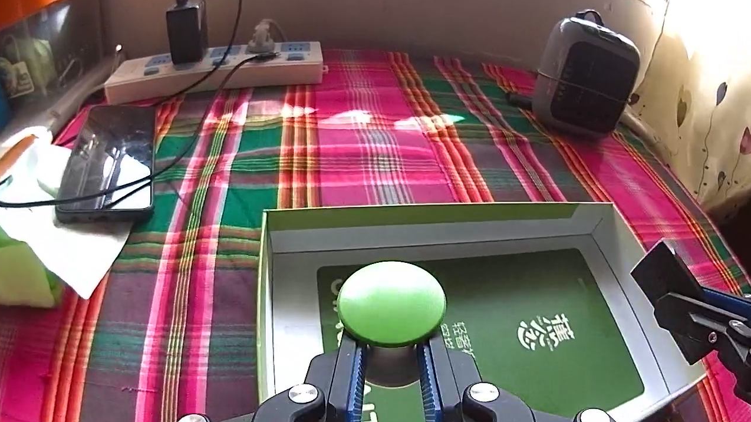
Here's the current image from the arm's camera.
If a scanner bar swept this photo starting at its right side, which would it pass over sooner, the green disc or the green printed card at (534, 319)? The green printed card.
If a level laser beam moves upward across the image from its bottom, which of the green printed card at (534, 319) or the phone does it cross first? The green printed card.
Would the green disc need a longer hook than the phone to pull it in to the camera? No.
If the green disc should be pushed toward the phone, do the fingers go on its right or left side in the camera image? Right.
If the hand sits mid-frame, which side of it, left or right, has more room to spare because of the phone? Right.
